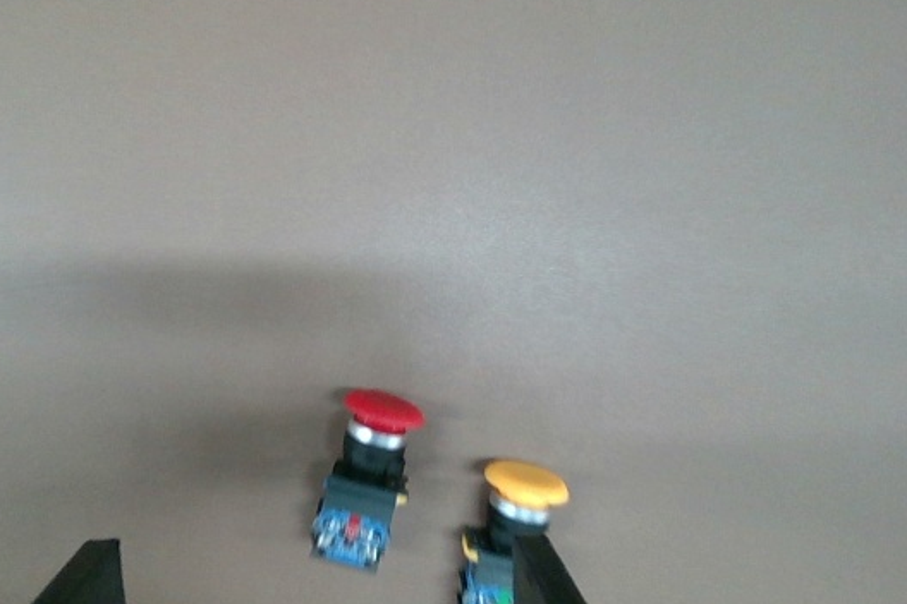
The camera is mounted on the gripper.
**Quick check: fingertips to the glossy red-capped button at x=382, y=410, along the approach axis, how far? Use a full sentence.**
Measured along the approach axis, the fingertips are short of the glossy red-capped button at x=382, y=410 by 13.9 cm.

**Checking alignment with the yellow-capped button at x=526, y=484: does the arm go left or right? Use a full sentence.**
Measured against the claw, the yellow-capped button at x=526, y=484 lies right.

**Test item: indicate whether the glossy red-capped button at x=382, y=410 is located left or right of the gripper. Use a full sentence.**
From the hand's current position, the glossy red-capped button at x=382, y=410 is to the right.

